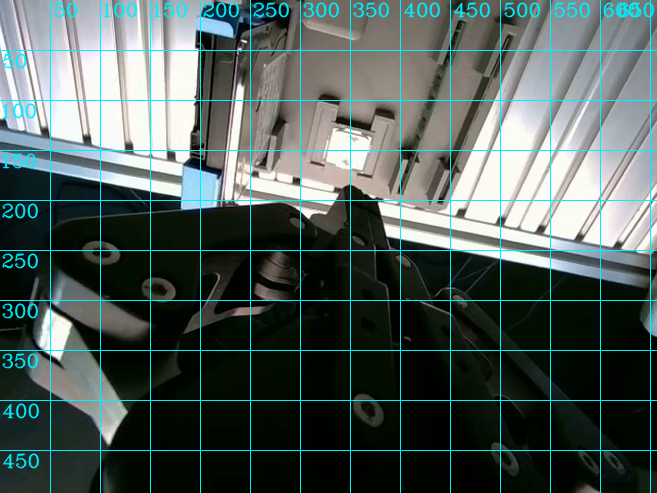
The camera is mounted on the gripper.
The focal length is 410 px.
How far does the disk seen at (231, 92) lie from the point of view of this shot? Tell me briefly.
193 mm.
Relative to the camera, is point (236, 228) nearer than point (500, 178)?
Yes.
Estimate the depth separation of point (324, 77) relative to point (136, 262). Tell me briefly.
Estimated 243 mm.
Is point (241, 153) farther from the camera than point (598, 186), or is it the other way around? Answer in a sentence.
Point (598, 186) is further.
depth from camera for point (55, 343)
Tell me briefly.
79 mm or so.
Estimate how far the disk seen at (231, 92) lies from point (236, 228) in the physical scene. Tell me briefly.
Around 115 mm.
